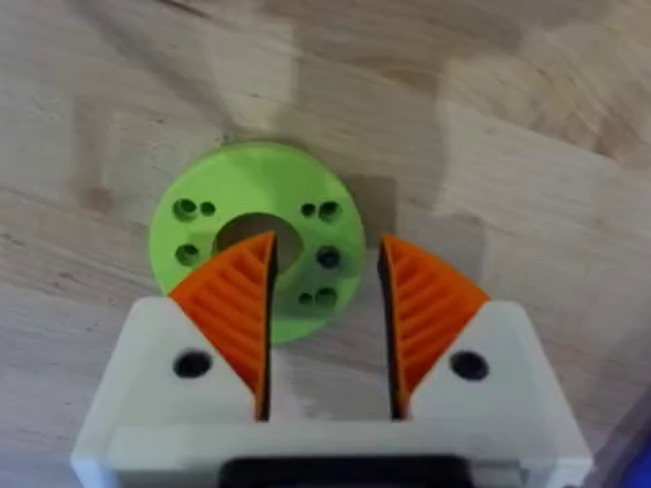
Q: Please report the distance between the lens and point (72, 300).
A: Roughly 242 mm from the viewpoint.
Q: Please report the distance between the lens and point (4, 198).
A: Roughly 219 mm from the viewpoint.
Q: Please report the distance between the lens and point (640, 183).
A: Roughly 250 mm from the viewpoint.
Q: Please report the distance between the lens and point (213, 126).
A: Roughly 217 mm from the viewpoint.
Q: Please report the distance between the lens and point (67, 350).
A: Roughly 252 mm from the viewpoint.
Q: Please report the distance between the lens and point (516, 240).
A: Roughly 253 mm from the viewpoint.
